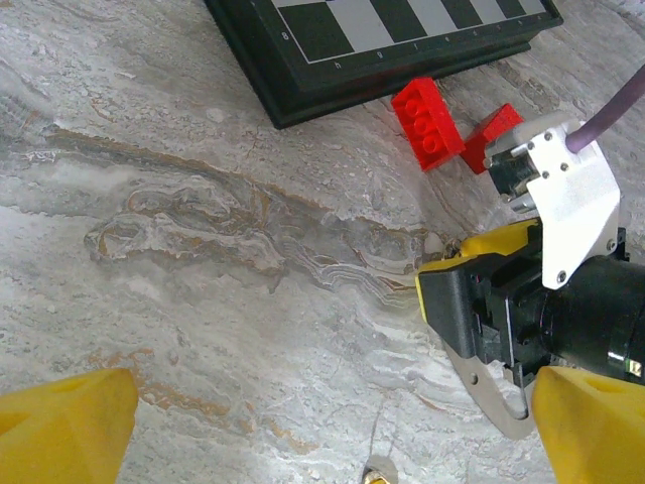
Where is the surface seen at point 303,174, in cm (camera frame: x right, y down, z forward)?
(-1.6, -4.5, 26.4)

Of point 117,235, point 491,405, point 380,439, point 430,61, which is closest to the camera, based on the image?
point 117,235

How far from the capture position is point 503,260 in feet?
0.669

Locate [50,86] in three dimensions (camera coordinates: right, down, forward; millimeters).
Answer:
(-148, -84, 209)

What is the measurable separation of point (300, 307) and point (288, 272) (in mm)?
22

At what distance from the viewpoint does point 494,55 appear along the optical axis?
397 mm

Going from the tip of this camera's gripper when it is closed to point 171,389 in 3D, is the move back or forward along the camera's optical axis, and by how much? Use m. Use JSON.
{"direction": "forward", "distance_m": 0.101}

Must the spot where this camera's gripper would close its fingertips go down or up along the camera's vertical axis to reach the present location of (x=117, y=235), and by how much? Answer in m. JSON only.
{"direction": "up", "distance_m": 0.039}

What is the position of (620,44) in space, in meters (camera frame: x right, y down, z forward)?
(0.430, -0.290, 0.574)

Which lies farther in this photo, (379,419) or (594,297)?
(379,419)

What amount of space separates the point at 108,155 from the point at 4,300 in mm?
86

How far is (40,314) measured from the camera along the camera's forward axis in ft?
0.587

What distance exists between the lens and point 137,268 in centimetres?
20.2

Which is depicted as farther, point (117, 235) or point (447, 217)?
point (447, 217)

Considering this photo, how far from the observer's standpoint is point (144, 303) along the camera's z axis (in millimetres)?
199

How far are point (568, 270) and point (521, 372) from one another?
0.056 meters

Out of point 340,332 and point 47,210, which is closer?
point 47,210

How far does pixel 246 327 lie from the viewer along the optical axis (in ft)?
0.718

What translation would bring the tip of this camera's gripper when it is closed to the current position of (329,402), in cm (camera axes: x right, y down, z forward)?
(0.0, 5.7, 13.5)

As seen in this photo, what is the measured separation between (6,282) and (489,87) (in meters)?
0.411

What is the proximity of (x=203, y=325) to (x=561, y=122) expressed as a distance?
0.204 metres

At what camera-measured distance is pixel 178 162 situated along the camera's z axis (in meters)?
0.228

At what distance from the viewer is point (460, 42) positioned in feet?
1.043

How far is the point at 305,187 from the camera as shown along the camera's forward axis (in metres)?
0.262

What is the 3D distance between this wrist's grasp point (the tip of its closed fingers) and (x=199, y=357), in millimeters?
132

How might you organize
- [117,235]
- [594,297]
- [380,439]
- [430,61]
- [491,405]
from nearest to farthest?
[594,297]
[117,235]
[380,439]
[491,405]
[430,61]

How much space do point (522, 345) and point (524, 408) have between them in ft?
0.419
